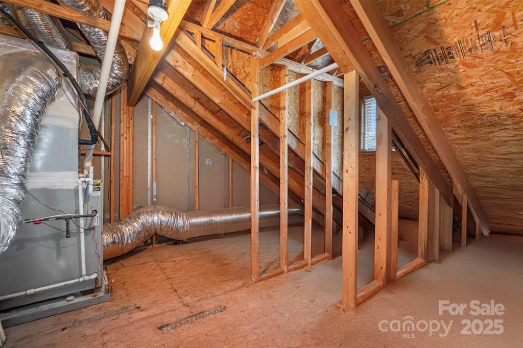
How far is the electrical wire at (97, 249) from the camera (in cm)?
189.3
